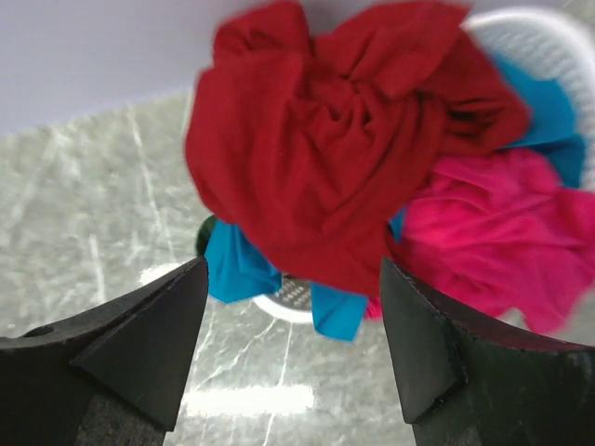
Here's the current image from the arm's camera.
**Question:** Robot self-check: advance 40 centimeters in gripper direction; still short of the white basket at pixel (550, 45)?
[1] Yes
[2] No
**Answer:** 2

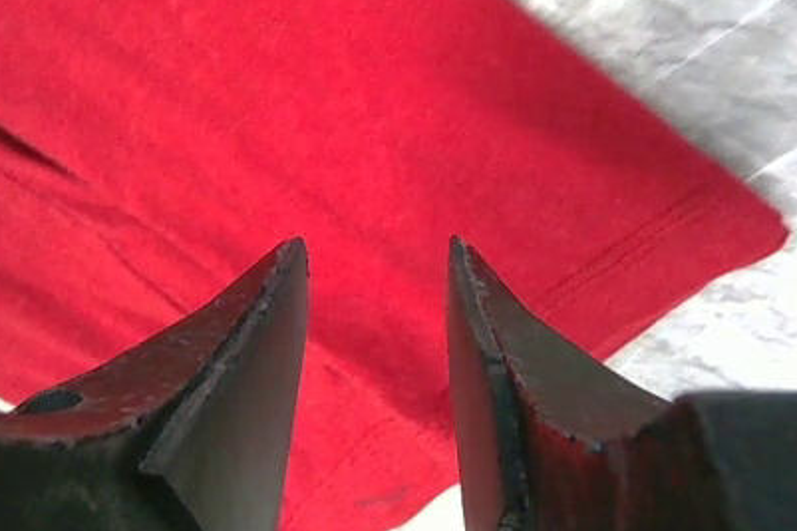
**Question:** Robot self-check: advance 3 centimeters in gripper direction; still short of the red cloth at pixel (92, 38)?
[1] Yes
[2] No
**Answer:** 1

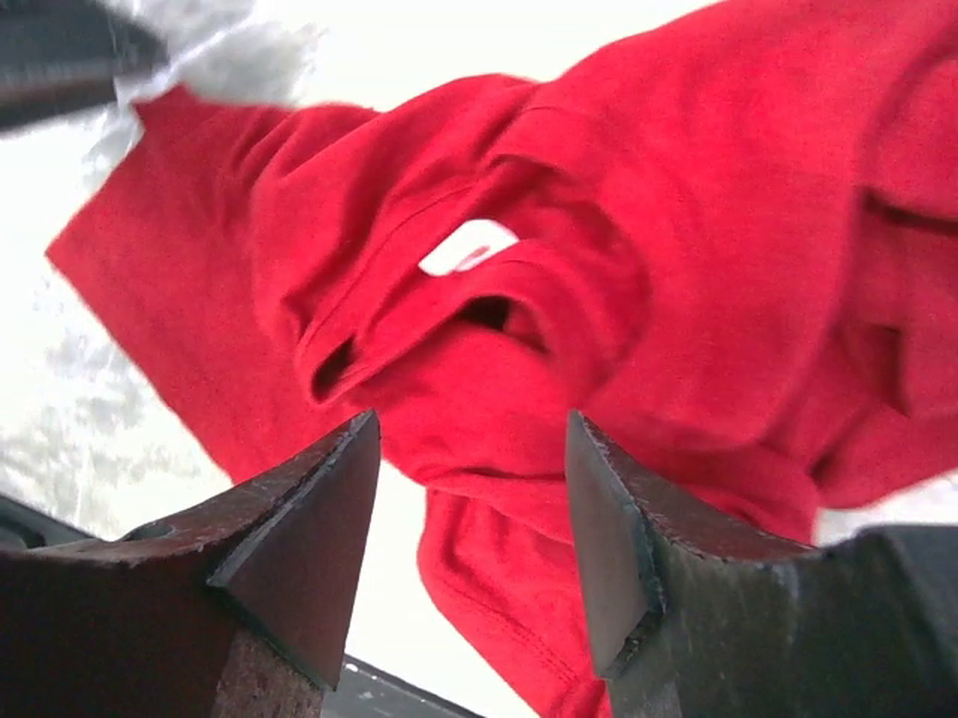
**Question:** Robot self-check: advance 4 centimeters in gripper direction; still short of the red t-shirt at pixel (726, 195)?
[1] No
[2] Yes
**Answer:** 2

